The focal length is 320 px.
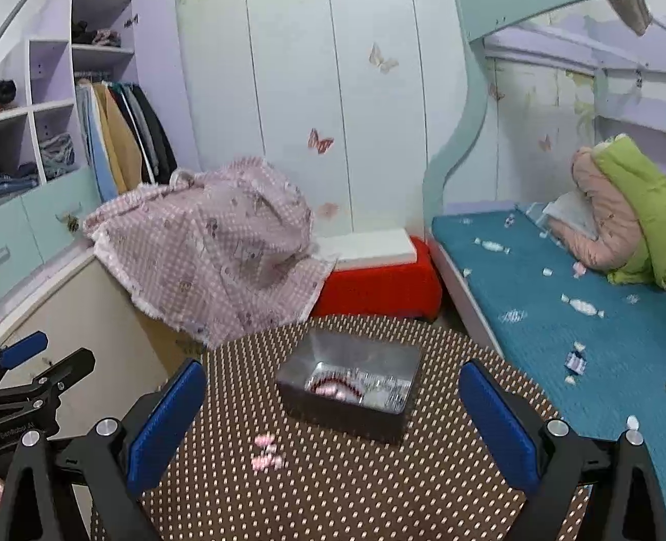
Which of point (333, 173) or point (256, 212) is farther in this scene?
point (333, 173)

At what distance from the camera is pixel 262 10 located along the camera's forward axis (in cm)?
109.8

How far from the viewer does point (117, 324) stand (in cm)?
94.0

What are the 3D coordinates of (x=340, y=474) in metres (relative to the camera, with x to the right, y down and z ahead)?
(0.008, 0.206, 0.271)

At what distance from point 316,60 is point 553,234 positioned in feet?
4.488

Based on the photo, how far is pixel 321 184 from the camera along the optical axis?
60.29 inches

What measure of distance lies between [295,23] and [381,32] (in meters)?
0.405

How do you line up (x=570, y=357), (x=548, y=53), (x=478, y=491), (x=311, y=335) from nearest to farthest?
1. (x=478, y=491)
2. (x=311, y=335)
3. (x=570, y=357)
4. (x=548, y=53)

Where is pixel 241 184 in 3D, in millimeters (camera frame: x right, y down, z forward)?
(-339, -321, 1114)

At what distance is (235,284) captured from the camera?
938 mm

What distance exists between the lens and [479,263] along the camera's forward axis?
3.704ft

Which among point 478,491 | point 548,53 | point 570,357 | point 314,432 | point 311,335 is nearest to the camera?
point 478,491

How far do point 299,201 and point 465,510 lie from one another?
1.224 metres

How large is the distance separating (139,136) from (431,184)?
4.570ft

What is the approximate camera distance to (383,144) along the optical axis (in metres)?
1.422

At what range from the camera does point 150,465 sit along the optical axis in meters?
0.061

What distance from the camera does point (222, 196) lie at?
963mm

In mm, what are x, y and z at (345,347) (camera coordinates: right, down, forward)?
(15, 93, 376)

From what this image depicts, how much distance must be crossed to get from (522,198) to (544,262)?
1.957 ft

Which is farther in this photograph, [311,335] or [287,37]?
[287,37]

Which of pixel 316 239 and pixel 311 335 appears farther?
pixel 316 239

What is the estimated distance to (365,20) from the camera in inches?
44.37

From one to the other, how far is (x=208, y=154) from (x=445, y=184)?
1.212 m
